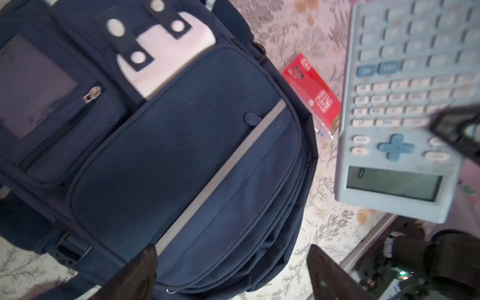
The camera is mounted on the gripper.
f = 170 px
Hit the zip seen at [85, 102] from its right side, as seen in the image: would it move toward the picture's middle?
No

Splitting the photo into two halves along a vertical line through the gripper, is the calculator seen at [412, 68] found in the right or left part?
Right

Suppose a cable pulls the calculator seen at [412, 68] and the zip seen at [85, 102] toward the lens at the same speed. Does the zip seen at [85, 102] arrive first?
No

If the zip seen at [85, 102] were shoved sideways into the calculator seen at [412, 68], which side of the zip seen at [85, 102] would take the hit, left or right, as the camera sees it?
Right

